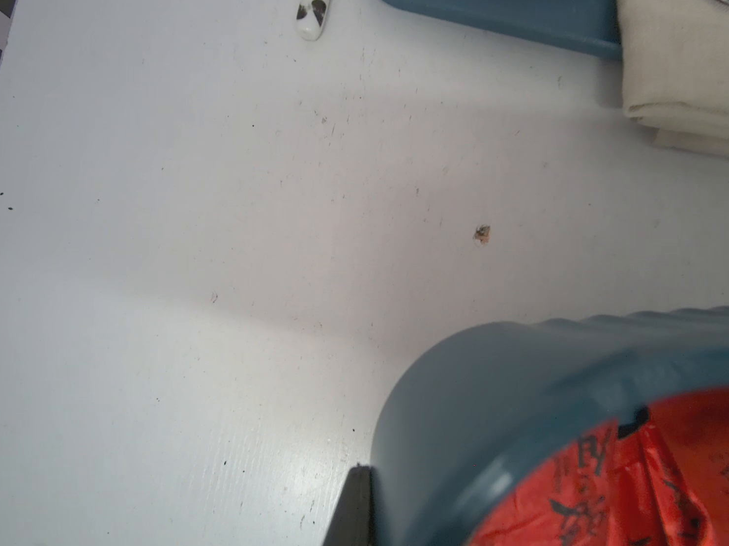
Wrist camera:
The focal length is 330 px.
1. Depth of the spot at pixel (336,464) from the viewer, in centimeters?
19.1 cm
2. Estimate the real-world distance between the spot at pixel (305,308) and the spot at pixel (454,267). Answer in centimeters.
9.1 cm
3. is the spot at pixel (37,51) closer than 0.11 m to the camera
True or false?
False
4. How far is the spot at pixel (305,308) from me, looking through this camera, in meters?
0.198 m
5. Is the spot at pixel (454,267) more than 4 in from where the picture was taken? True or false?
True
